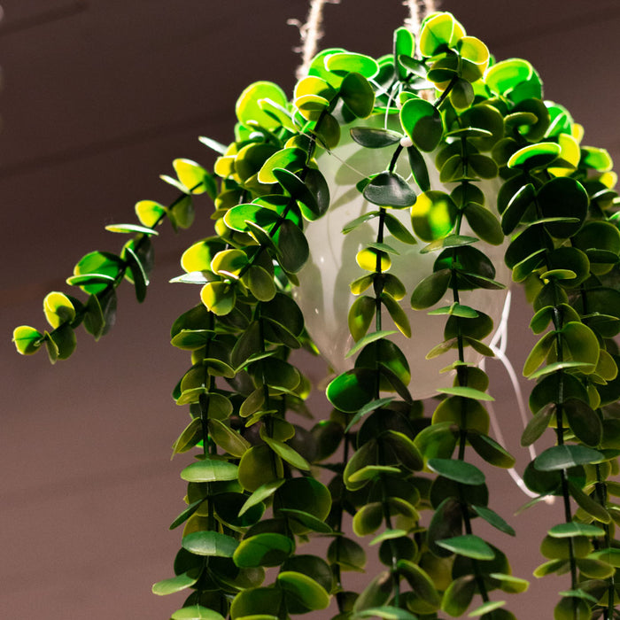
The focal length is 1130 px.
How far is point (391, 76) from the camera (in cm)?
59.9
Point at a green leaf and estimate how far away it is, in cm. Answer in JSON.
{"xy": [566, 457], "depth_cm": 44.6}
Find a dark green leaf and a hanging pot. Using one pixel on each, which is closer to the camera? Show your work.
Dark green leaf: at (457, 470), depth ~ 43.3 cm
Hanging pot: at (406, 265), depth ~ 55.8 cm
Compare the depths: 43.3 < 55.8
Closer: dark green leaf
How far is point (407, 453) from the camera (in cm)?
45.8
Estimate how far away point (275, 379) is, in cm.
51.7
